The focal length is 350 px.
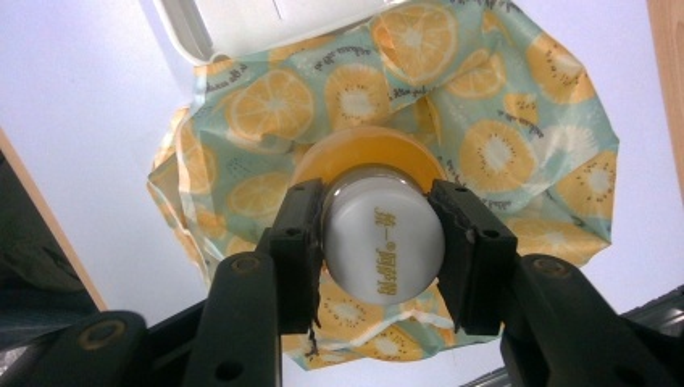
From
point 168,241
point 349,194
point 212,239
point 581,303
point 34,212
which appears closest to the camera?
point 581,303

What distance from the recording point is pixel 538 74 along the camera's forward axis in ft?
0.694

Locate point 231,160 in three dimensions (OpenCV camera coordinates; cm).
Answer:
(-6.7, -2.0, 21.4)

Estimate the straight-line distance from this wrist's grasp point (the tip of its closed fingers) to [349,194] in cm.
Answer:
2.3

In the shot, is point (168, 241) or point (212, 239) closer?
point (212, 239)

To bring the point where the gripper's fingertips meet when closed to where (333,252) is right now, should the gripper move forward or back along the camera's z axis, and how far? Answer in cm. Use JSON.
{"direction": "back", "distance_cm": 2.1}

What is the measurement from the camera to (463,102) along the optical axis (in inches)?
9.05

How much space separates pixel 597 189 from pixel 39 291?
51.7cm

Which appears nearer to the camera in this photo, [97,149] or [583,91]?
[583,91]

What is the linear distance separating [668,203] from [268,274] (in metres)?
0.405

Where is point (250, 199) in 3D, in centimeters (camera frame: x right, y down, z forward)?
(-6.7, 0.4, 26.2)

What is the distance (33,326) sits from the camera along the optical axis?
0.372m

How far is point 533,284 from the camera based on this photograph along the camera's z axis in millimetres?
67

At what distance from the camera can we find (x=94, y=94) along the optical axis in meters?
0.249

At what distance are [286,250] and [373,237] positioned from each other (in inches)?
0.94

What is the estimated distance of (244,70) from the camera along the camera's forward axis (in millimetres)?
212

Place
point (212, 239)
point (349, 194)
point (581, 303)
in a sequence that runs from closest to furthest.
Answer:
1. point (581, 303)
2. point (349, 194)
3. point (212, 239)

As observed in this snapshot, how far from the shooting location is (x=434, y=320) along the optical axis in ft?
0.727

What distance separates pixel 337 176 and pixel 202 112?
0.122 metres

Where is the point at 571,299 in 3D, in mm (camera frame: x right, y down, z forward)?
(41, 19, 62)

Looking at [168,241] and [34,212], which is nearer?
[168,241]

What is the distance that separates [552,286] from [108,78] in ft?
0.959

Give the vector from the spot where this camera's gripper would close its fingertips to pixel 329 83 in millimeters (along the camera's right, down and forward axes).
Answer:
(-15, -71, 92)

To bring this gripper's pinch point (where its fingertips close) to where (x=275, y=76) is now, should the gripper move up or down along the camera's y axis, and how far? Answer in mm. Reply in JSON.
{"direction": "up", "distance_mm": 69}

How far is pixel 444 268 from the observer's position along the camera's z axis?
0.304ft

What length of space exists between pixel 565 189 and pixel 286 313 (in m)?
0.205

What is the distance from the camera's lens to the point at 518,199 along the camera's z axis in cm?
21.8
